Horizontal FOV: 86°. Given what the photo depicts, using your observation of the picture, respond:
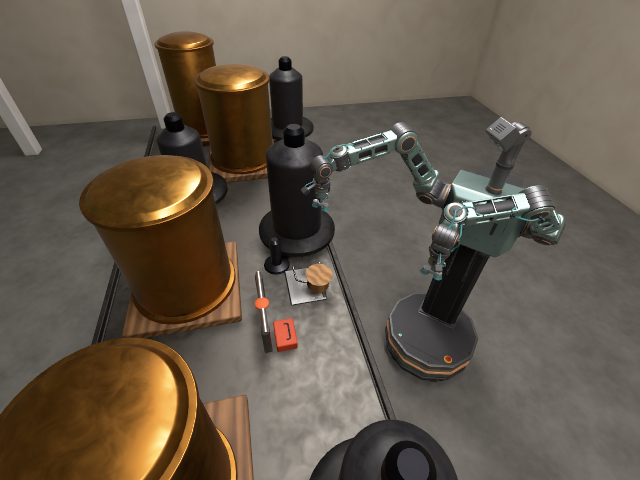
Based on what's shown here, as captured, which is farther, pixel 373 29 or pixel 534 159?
pixel 373 29

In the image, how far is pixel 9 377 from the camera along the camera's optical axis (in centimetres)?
218.3

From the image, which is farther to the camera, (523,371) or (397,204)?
(397,204)

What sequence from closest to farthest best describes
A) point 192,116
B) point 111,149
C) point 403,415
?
1. point 403,415
2. point 192,116
3. point 111,149

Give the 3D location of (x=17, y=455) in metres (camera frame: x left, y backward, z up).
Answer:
(0.538, -0.610, -0.383)

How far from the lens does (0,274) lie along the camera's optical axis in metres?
2.792

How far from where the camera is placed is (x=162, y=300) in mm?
1404

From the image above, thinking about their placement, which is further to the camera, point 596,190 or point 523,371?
point 596,190

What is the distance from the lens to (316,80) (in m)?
5.123

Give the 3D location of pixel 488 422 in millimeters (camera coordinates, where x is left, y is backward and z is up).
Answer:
(-1007, -2049, -1091)

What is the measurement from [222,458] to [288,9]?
5004 millimetres

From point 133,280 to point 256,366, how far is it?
598 millimetres

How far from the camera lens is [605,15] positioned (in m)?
3.602

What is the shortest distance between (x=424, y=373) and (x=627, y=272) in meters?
2.240

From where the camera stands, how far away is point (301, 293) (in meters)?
1.677

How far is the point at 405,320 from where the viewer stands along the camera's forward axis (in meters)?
2.257

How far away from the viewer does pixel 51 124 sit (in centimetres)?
473.3

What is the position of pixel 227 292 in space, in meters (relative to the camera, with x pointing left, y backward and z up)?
(0.432, -1.599, -0.245)

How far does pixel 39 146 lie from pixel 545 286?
565.5 centimetres

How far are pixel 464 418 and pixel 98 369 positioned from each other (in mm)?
2054

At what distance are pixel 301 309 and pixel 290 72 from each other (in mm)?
1856

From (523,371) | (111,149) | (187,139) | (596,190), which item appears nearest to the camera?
(187,139)

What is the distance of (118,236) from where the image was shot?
1.165 metres
